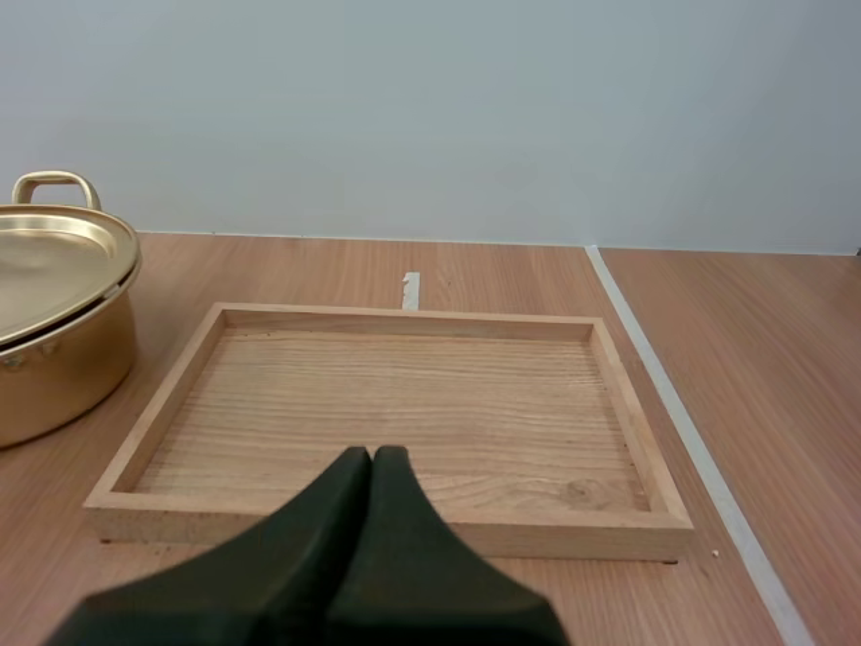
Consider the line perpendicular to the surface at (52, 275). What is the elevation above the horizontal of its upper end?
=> ~78°.
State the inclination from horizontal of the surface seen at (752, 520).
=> ~0°.
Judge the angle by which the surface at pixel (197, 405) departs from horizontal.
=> ~1°.
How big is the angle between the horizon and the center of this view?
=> ~35°.
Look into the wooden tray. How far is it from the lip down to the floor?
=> ~1.6 cm.
